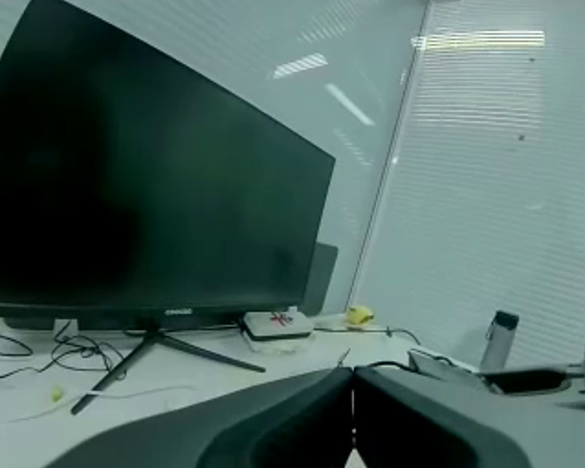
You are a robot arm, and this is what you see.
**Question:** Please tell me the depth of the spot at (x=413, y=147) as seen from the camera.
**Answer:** 102.2cm or so.

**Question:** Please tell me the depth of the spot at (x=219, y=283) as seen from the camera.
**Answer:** 48.5cm or so.

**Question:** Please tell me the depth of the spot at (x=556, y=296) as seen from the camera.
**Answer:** 59.7cm or so.

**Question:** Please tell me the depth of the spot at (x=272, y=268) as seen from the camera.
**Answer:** 57.1cm or so.

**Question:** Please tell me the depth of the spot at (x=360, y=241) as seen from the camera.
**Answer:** 107.3cm or so.

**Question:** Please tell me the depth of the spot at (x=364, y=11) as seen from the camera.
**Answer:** 79.1cm or so.

